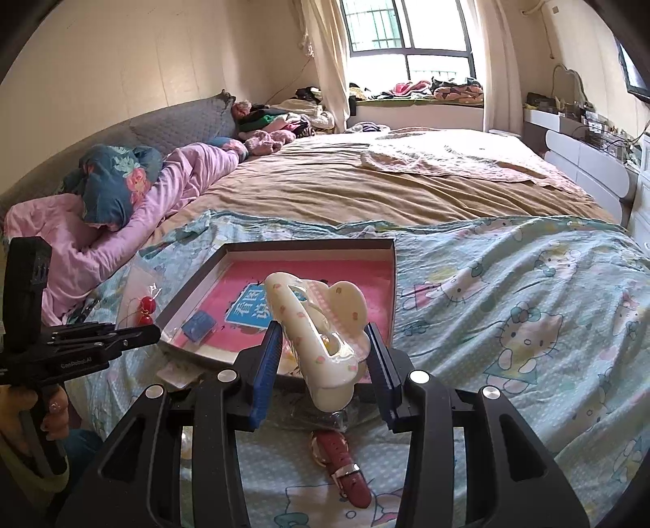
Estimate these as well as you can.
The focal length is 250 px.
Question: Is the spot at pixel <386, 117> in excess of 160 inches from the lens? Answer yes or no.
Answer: No

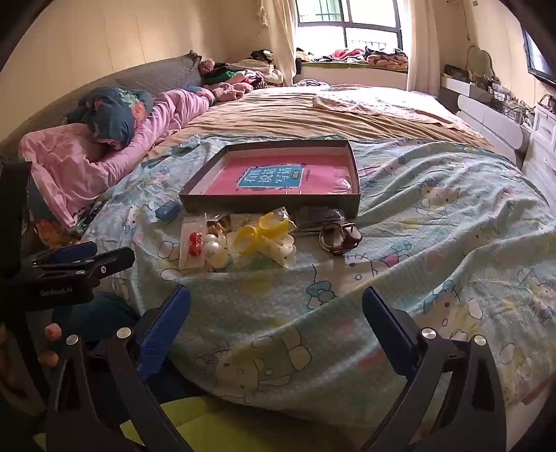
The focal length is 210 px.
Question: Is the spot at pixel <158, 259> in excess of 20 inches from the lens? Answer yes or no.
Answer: No

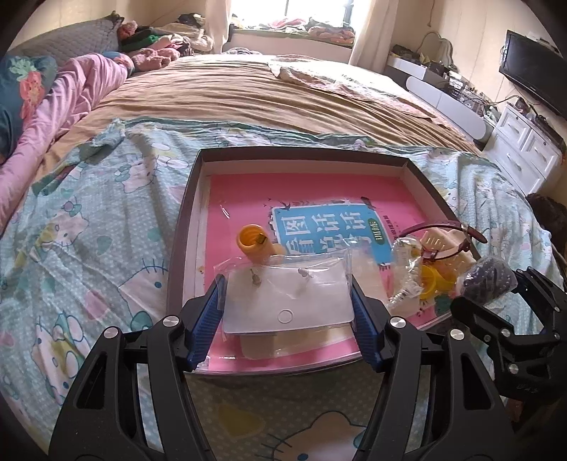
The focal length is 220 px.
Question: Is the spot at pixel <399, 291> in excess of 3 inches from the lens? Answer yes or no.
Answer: Yes

